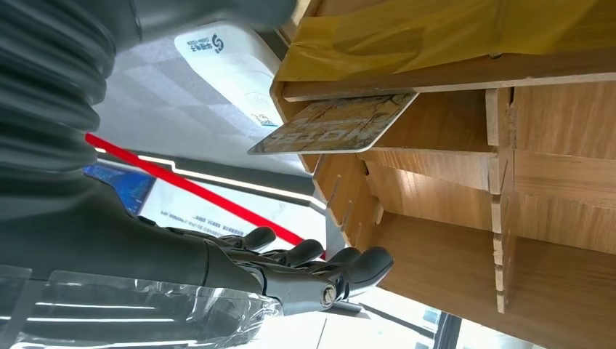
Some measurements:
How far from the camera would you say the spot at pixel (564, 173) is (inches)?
It's roughly 5.7 in from the lens.

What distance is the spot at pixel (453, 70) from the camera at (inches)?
I'd estimate 4.3 in.

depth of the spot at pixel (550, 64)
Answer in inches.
It's about 3.6 in away.

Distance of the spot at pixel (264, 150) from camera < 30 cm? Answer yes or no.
yes

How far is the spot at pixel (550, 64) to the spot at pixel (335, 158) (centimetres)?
13.3 cm

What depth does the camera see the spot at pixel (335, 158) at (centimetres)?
It's 21.3 cm away.

